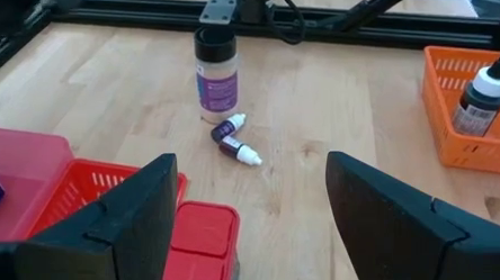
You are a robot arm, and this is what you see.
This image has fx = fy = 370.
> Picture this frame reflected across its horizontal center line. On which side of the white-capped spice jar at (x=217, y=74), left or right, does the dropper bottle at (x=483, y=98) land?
right
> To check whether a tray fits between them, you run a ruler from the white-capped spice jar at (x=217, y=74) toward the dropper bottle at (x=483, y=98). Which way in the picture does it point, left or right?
right
